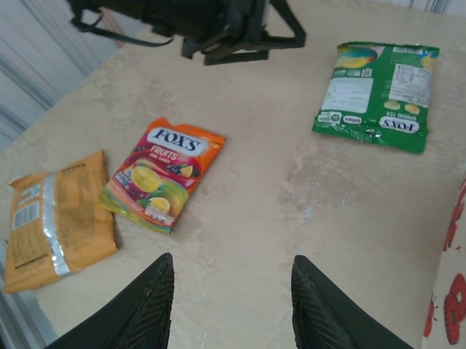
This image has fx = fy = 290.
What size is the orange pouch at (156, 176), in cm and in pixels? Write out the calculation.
Actual size ≈ 16.3 cm
Edge pixels: (131, 219), (188, 125)
Size in pixels = √((188 − 131)² + (219 − 125)²) = 110 px
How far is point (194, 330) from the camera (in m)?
0.312
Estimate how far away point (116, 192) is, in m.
0.404
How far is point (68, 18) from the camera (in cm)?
58.3
